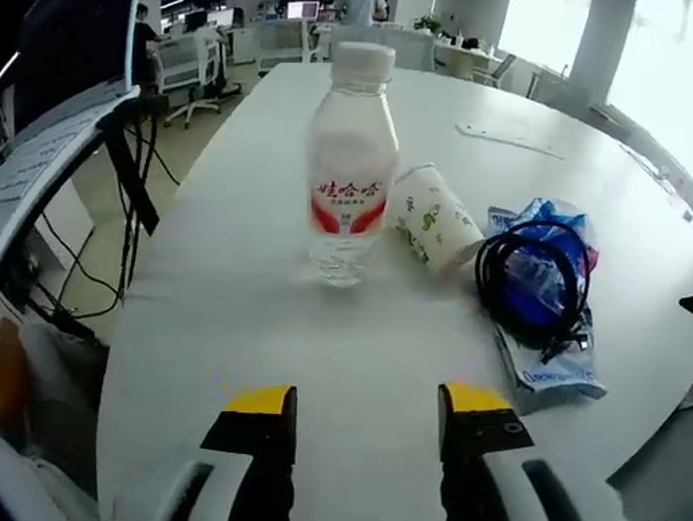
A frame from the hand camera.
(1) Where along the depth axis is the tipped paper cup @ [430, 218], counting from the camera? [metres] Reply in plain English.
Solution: The depth of the tipped paper cup @ [430, 218] is 0.214 m.
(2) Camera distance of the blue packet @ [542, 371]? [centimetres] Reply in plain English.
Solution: The camera sees the blue packet @ [542, 371] at a depth of 16.8 cm.
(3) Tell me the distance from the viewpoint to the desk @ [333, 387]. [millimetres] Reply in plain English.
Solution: From the viewpoint of this photo, the desk @ [333, 387] is 178 mm away.
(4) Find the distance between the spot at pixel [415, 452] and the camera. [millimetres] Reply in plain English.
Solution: Along the camera's viewing axis, the spot at pixel [415, 452] is 149 mm out.
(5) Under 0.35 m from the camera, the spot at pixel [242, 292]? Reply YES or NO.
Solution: YES.
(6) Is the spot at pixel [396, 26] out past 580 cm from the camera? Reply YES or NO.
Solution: NO.
